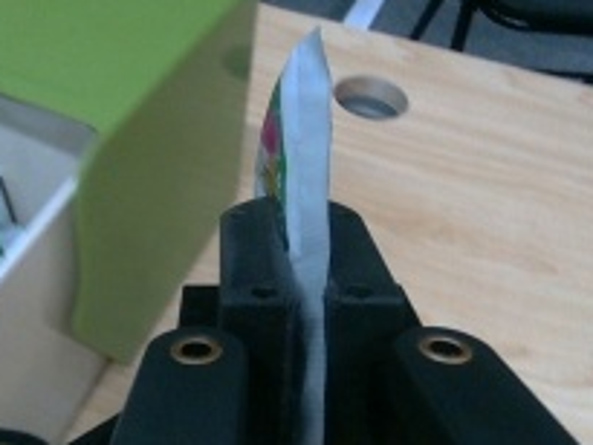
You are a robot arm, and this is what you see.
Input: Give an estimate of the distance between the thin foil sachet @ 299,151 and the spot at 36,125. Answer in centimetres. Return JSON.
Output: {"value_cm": 13.8}
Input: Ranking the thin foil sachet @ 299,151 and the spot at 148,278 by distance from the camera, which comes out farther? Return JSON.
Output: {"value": "spot at 148,278"}
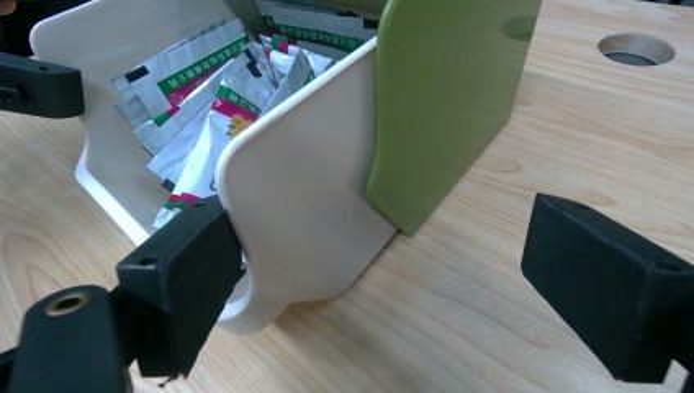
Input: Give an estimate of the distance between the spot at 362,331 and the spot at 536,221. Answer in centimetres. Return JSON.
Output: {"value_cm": 10.2}
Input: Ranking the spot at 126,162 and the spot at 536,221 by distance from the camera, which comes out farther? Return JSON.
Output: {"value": "spot at 126,162"}
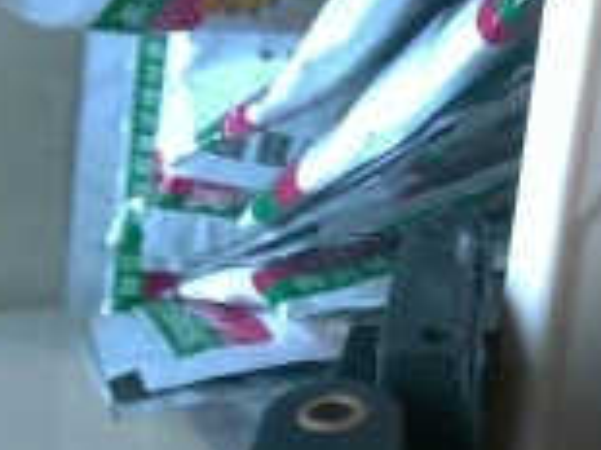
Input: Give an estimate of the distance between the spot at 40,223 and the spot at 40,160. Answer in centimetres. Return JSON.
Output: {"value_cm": 1.3}
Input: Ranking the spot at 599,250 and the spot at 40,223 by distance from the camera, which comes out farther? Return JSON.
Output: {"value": "spot at 40,223"}
